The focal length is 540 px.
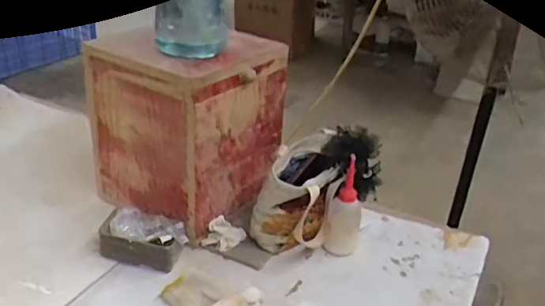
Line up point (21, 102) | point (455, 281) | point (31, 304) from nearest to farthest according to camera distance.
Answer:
point (31, 304) < point (455, 281) < point (21, 102)

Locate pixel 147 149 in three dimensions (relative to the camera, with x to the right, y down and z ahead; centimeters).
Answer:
(-20.7, -0.6, 88.9)

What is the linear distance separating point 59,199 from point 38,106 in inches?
13.68

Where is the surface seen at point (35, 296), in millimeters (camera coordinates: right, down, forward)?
(-354, 215, 802)

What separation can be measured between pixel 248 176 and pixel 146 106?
0.241 meters

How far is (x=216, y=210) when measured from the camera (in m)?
0.933

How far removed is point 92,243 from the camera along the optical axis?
922 millimetres

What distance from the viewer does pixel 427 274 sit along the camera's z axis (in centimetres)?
89.1

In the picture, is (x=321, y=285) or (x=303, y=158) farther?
(x=303, y=158)

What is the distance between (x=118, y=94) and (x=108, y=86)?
2.4cm

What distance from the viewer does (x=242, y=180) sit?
997mm

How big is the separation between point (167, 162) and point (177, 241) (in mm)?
128

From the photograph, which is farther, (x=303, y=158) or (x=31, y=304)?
(x=303, y=158)

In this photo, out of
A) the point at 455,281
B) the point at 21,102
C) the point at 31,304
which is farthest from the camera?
the point at 21,102

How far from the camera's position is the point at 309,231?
0.931 meters

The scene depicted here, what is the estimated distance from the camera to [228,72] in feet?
2.657

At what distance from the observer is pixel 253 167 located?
999mm

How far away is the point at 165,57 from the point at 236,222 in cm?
31.8

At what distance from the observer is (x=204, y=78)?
0.787 m

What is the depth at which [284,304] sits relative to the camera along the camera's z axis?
827 mm

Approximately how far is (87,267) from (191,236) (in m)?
0.172

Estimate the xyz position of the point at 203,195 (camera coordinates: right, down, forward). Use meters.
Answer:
(-0.115, 0.070, 0.892)

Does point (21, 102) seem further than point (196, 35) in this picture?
Yes
